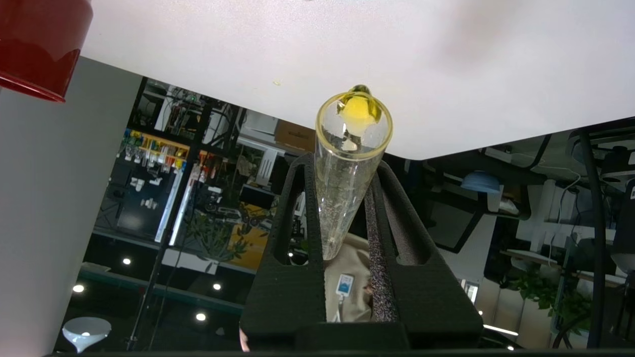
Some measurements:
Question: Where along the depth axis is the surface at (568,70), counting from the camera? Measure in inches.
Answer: About 6.9 inches

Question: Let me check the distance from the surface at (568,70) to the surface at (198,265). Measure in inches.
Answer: About 156.4 inches

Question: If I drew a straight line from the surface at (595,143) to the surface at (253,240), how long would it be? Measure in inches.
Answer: About 140.4 inches

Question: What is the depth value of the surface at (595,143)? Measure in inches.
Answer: About 10.0 inches

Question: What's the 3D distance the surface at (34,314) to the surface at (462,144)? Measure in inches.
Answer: About 34.7 inches

